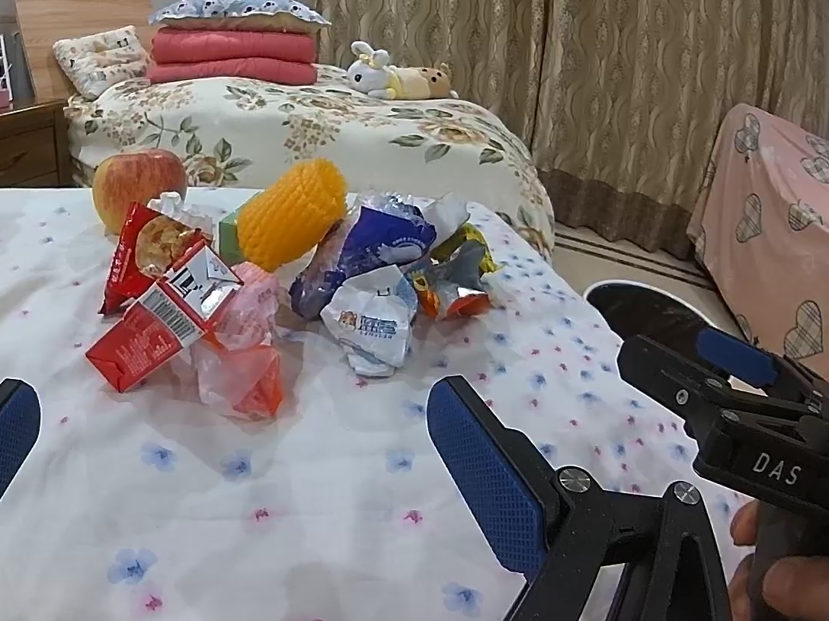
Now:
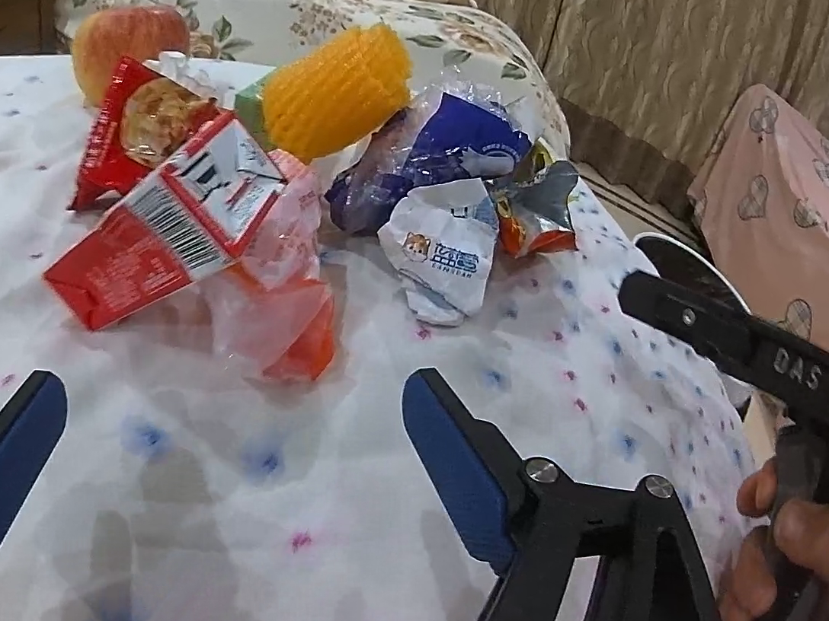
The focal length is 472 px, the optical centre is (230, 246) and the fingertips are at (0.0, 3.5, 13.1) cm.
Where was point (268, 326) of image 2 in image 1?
[233, 376]
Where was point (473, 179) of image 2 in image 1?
[390, 266]
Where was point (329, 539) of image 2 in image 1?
[282, 513]
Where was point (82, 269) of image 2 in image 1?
[112, 348]
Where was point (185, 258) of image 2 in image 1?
[176, 333]
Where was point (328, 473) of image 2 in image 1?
[281, 472]
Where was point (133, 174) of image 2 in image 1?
[145, 285]
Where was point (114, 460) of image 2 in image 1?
[136, 469]
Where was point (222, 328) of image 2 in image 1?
[203, 379]
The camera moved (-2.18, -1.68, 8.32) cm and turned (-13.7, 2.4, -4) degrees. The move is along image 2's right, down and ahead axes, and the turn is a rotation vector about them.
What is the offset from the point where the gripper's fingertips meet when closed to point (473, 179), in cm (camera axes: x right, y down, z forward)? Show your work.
Same point in image 1: (390, 266)
Lens distortion: too large to triangulate
Depth ~ 18.8 cm
Right of the camera ~ 10.8 cm
Down from the camera ~ -3.0 cm
From the fingertips = (right, down, depth) - fingertips = (10.8, -3.0, 18.8) - (0.0, 3.5, 13.1) = (10.8, -6.5, 5.7) cm
Between the fingers? no
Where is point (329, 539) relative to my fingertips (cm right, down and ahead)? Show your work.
Same point in image 1: (282, 513)
Lens distortion: noticeable, but triangulation still works here
With the camera's turn undone = (282, 513) rotated by (13.7, -2.4, 4) degrees = (245, 381)
Disparity in y = 381 - 539 = -158 px
Pixels from centre = 381 - 246 = 135 px
Depth = (focal length * move down - pixels from centre * move ahead) / disparity = (472 * (-1.68) - 135 * 8.32) / (-158) = (-792.96 - 1123.2) / (-158) = -1916.16 / (-158) = 12.1 cm
Right of the camera ~ 3.0 cm
Down from the camera ~ 9.0 cm
From the fingertips = (right, down, depth) - fingertips = (3.0, 9.0, 12.1) - (0.0, 3.5, 13.1) = (3.0, 5.5, -1.0) cm
Between the fingers? no
